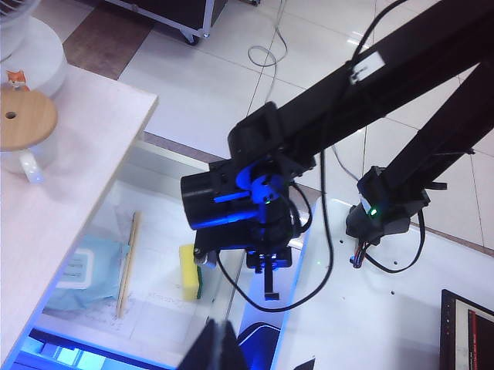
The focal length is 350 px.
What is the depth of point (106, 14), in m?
1.788
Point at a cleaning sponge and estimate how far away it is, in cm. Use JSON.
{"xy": [187, 271], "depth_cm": 54.8}
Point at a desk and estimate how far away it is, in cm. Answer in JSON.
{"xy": [69, 200], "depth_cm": 49.5}
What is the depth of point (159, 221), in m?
0.684
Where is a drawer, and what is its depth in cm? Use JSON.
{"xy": [155, 253], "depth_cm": 65.0}
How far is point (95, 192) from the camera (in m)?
0.511
